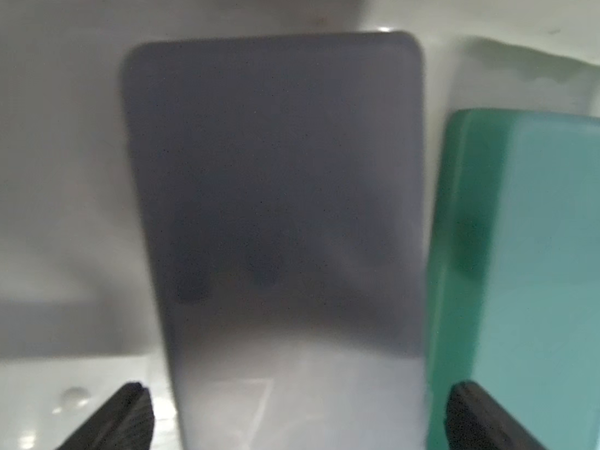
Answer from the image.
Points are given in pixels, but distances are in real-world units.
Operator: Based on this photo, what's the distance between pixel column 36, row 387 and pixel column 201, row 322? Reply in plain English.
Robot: roughly 0.063 m
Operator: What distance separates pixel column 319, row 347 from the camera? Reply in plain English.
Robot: 0.093 m.
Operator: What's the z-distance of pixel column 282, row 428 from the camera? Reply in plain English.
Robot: Roughly 0.096 m from the viewpoint.
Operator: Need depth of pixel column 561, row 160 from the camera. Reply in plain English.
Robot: Pixel column 561, row 160 sits about 0.115 m away.
